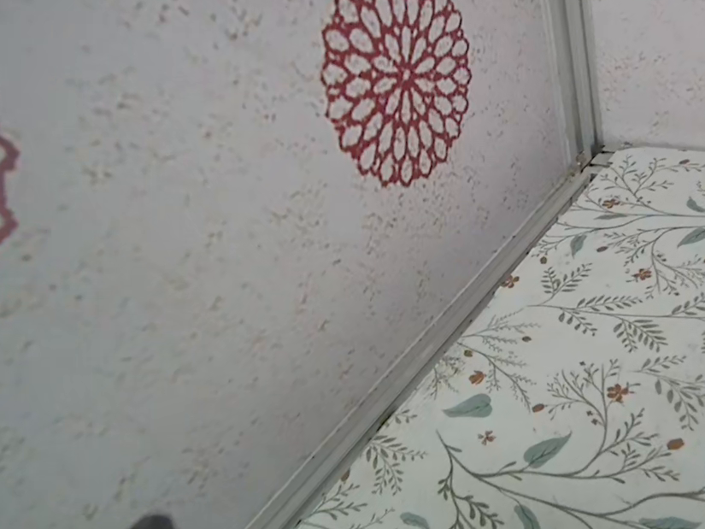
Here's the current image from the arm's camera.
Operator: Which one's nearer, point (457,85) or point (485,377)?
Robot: point (485,377)
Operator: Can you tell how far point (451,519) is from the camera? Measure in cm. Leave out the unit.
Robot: 32.9
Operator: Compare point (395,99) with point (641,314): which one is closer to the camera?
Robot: point (641,314)
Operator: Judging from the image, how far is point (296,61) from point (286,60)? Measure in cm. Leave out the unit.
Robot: 0.7
